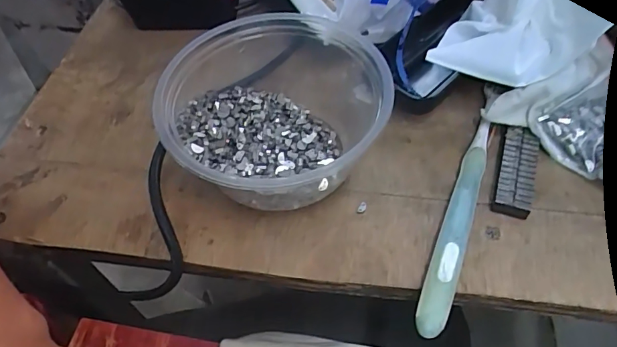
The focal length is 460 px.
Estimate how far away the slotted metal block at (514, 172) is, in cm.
25.1
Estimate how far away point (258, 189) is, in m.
0.223
